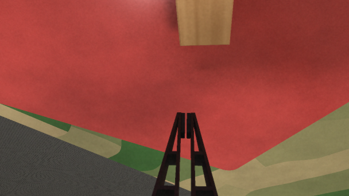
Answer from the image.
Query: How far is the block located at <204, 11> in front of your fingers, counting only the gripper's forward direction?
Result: Approximately 10 mm.
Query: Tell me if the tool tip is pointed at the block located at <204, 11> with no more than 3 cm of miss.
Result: Nope.
